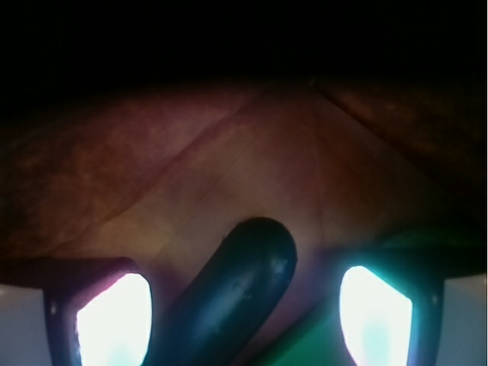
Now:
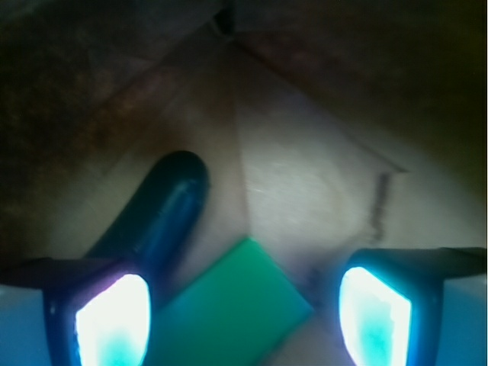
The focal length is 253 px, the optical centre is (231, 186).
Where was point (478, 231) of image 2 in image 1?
out of view
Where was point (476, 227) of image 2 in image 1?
out of view
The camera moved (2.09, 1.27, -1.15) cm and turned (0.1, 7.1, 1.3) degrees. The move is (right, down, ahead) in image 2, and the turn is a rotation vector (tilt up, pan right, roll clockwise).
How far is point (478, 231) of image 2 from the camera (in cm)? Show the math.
Match in image 1: out of view, so can't triangulate
Estimated depth ≈ 8.8 cm
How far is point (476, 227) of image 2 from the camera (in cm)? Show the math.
Match in image 1: out of view, so can't triangulate
Estimated depth ≈ 8.8 cm
